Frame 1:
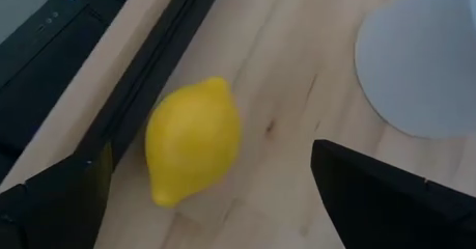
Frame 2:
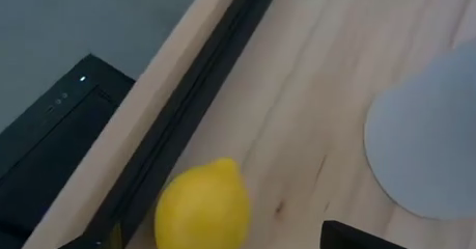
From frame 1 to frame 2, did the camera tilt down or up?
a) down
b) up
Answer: b) up
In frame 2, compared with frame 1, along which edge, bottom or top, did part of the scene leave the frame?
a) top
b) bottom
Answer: b) bottom
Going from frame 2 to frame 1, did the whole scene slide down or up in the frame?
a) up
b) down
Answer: a) up
